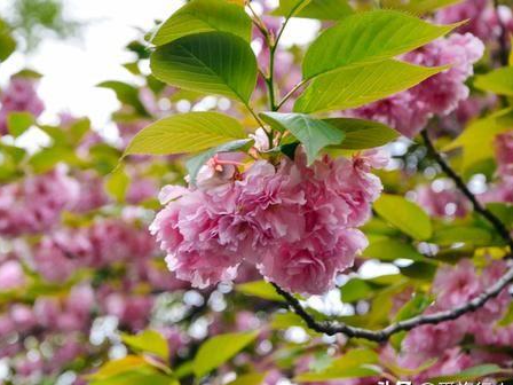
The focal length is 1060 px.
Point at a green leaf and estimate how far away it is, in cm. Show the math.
Pixel: (369, 40)
Opposite edges: (304, 57), (456, 24)
Size in pixels = √((456 − 304)² + (57 − 24)²) = 156 px
True size ≈ 8.3 cm
Depth = focal length × true size ÷ size in pixels = 1060 × 8.3 ÷ 156 = 56.4 cm
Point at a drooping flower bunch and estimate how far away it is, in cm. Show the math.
Pixel: (270, 222)
Opposite edges: (156, 236), (376, 197)
Size in pixels = √((376 − 156)² + (236 − 197)²) = 223 px
True size ≈ 12.2 cm
Depth = focal length × true size ÷ size in pixels = 1060 × 12.2 ÷ 223 = 58.0 cm
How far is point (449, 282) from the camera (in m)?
0.835
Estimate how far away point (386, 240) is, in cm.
86.1
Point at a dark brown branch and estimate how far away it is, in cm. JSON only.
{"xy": [405, 322], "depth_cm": 74.3}
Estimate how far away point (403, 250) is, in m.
0.856
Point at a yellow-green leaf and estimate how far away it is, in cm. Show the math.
Pixel: (186, 134)
Opposite edges: (128, 144), (242, 125)
Size in pixels = √((242 − 128)² + (144 − 125)²) = 116 px
True size ≈ 6.4 cm
Depth = focal length × true size ÷ size in pixels = 1060 × 6.4 ÷ 116 = 58.5 cm
